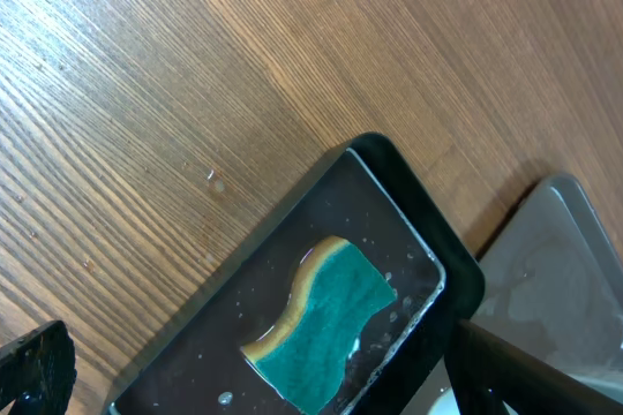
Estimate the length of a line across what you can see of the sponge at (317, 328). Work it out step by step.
Real span ≈ 11.3 cm
Edges: (275, 389), (367, 258)
Span in the image = sqrt((367 - 275)^2 + (389 - 258)^2) = 160 px
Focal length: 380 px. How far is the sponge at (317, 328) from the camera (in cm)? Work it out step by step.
Depth = focal length * real span / span in the image = 380 * 11.3 / 160 = 26.8 cm
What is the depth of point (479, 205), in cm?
35.7
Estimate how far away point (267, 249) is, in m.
0.277
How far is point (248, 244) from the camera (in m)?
0.273
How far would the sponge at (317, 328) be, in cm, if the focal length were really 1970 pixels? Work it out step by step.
Depth = focal length * real span / span in the image = 1970 * 11.3 / 160 = 139.1 cm
